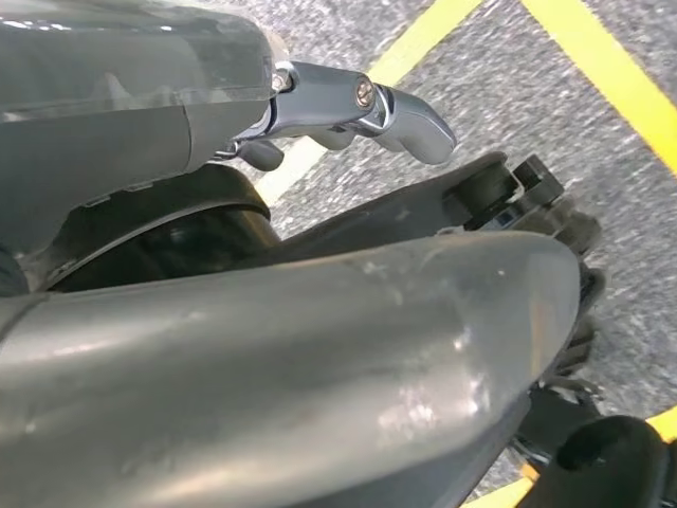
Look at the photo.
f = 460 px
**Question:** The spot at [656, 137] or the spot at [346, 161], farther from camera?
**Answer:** the spot at [346, 161]

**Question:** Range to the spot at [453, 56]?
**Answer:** 34.9 cm

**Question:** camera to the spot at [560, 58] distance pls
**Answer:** 32.4 cm

